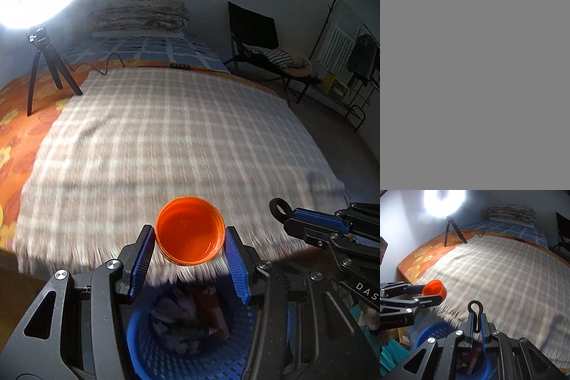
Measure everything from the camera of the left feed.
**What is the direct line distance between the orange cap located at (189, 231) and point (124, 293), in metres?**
0.072 metres

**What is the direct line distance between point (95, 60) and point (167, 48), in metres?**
0.399 metres

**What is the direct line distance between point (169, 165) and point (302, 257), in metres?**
0.270 metres

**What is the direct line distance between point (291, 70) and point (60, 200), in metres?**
1.290 metres

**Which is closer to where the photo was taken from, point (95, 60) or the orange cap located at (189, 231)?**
the orange cap located at (189, 231)

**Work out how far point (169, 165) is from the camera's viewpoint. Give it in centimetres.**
25.8 centimetres

